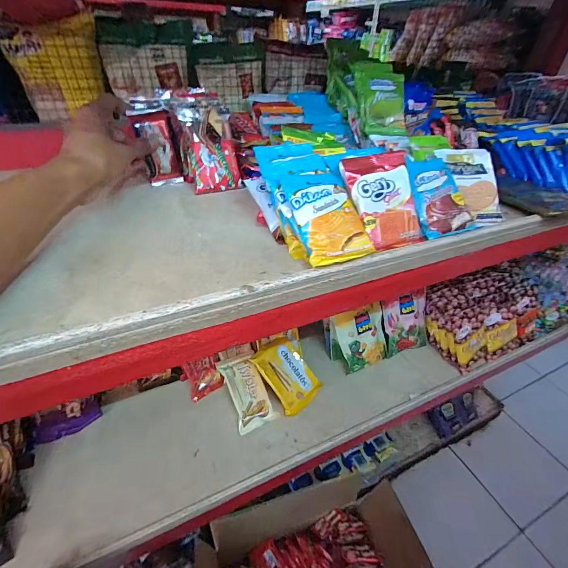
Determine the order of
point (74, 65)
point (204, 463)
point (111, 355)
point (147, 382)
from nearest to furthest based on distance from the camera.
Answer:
point (111, 355) < point (74, 65) < point (204, 463) < point (147, 382)

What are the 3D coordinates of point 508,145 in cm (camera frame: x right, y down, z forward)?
(36.1, -22.3, 50.7)

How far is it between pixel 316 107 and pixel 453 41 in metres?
0.507

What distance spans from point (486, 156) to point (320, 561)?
820 mm

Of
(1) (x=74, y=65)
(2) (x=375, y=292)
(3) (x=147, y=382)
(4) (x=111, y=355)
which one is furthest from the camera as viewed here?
(3) (x=147, y=382)

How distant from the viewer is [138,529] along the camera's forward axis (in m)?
0.457

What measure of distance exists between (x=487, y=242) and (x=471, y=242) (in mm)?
33

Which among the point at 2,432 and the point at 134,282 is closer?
the point at 134,282

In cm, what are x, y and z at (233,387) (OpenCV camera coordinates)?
(-9.5, 19.5, 59.2)

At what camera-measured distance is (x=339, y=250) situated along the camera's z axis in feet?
0.975

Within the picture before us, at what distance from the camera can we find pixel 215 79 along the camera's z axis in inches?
20.70

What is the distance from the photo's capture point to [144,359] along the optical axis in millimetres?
247

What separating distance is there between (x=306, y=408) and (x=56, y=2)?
72.1 centimetres

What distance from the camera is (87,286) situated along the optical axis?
0.267 m

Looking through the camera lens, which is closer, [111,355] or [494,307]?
[111,355]

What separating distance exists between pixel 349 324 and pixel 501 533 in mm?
888

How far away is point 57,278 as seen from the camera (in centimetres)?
27.0

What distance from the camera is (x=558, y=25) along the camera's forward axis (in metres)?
0.698

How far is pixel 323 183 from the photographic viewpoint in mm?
325

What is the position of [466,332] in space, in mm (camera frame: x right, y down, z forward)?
(386, 101, 666)

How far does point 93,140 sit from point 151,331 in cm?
21.7

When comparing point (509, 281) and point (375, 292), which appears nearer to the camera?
point (375, 292)

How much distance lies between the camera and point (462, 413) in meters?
1.015
